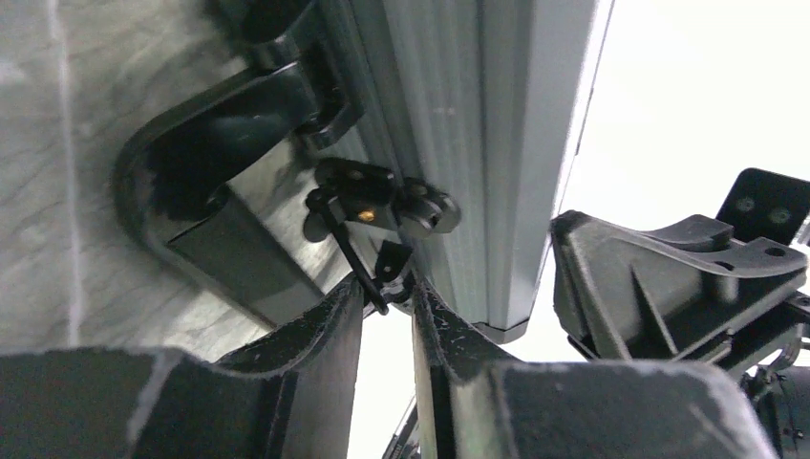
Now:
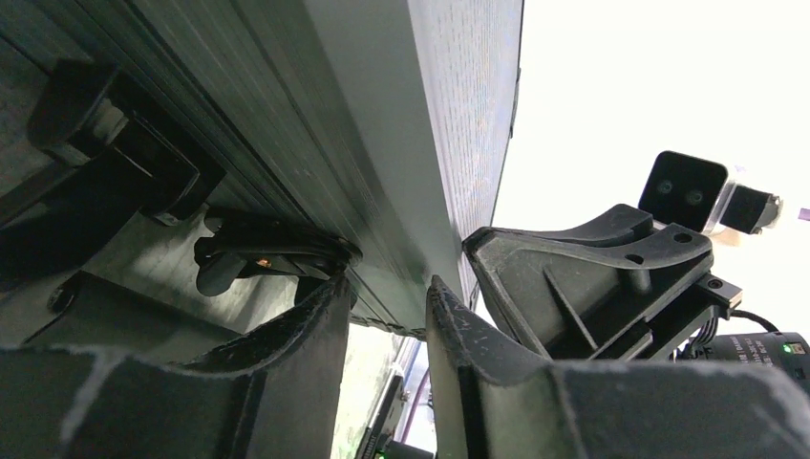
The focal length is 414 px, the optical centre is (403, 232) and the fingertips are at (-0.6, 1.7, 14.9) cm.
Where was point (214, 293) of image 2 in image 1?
[315, 237]
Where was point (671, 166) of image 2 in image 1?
[755, 184]
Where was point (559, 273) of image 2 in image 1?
[645, 269]
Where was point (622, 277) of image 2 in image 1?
[706, 285]
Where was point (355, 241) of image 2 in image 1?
[461, 203]
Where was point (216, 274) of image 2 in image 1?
[321, 220]
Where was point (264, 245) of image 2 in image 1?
[371, 199]
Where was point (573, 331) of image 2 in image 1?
[652, 332]
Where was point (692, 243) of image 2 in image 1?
[786, 257]
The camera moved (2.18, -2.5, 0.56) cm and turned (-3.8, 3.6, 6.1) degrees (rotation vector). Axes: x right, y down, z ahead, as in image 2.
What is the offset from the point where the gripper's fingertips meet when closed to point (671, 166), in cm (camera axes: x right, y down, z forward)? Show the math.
Same point in image 1: (755, 184)
Lens distortion: small
Corrected for the turn = (755, 184) rotated by (3.8, -3.6, -6.1) degrees = (708, 124)
Disparity in y = 124 - 166 = -42 px
Pixels from centre = 124 - 232 = -108 px
Depth = (focal length × move down - pixels from centre × move ahead) / disparity = (414 × (-2.5) - (-108) × 0.56) / (-42) = (-1035 - (-60.48)) / (-42) = -974.52 / (-42) = 23.2 cm
Right of the camera ≈ 15.2 cm
Down from the camera ≈ -3.7 cm
From the fingertips = (right, down, depth) - fingertips = (15.2, -3.7, 23.2) - (-0.6, 1.7, 14.9) = (15.8, -5.4, 8.3) cm
Between the fingers? no
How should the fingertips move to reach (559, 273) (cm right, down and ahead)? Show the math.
Same point in image 1: (645, 269)
Lens distortion: small
Corrected for the turn = (645, 269) rotated by (3.8, -3.6, -6.1) degrees = (612, 217)
Disparity in y = 217 - 273 = -56 px
Pixels from centre = 217 - 232 = -15 px
Depth = (focal length × move down - pixels from centre × move ahead) / disparity = (414 × (-2.5) - (-15) × 0.56) / (-56) = (-1035 - (-8.4)) / (-56) = -1026.6 / (-56) = 18.3 cm
Right of the camera = (x - centre x) × depth / focal length = (559 - 403) × 18.3 / 414 = 6.9 cm
Down from the camera = (y - centre y) × depth / focal length = (273 - 232) × 18.3 / 414 = 1.8 cm
From the fingertips = (right, down, depth) - fingertips = (6.9, 1.8, 18.3) - (-0.6, 1.7, 14.9) = (7.5, 0.1, 3.4) cm
Between the fingers? no
